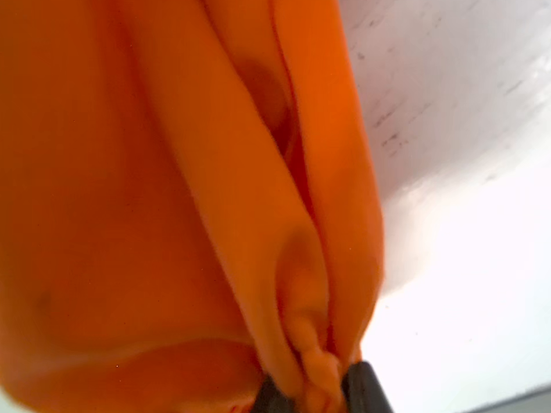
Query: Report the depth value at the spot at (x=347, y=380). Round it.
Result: 9 centimetres.
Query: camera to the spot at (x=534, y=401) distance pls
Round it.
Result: 15 centimetres.
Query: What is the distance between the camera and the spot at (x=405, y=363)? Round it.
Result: 16 centimetres.
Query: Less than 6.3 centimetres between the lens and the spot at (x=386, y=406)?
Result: No.
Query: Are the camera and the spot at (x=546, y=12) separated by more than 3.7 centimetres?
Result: Yes.
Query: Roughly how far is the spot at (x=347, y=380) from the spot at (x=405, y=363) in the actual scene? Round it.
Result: 8 centimetres.
